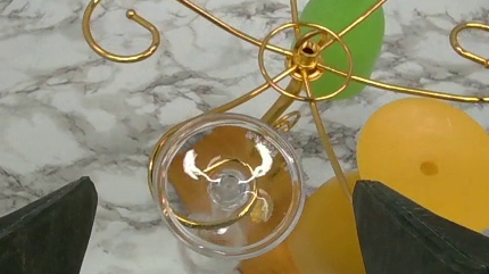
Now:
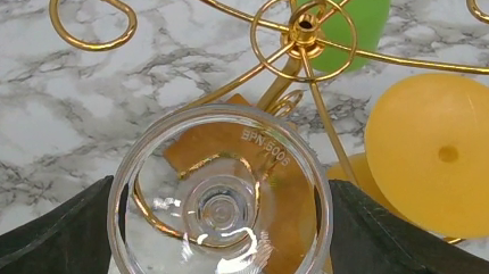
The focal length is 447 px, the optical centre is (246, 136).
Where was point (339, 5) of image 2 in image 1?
[338, 35]
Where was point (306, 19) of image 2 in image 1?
[309, 46]
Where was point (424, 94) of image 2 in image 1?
[410, 116]
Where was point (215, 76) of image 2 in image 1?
[215, 99]
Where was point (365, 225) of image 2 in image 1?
on the gripper
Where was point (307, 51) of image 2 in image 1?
[308, 74]
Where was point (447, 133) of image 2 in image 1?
[429, 150]
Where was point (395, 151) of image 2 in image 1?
[383, 163]
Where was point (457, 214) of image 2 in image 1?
hidden
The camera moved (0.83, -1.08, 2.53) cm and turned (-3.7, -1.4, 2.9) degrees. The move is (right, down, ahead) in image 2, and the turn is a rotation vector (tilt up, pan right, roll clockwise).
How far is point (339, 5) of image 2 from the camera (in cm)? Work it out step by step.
Match in image 1: (338, 35)
Lens distortion: small
With the camera's turn undone = (338, 35) rotated by (3.7, 1.4, -2.9) degrees = (345, -1)
Parallax in x = 345 - 339 = 6 px, too small to triangulate
Depth ≈ 24.8 cm
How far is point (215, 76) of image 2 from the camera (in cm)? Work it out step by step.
Match in image 1: (215, 99)
Lens distortion: small
With the camera's turn undone = (215, 99) rotated by (3.7, 1.4, -2.9) degrees = (223, 71)
Parallax in x = 223 - 215 = 8 px, too small to triangulate
Depth ≈ 58.6 cm
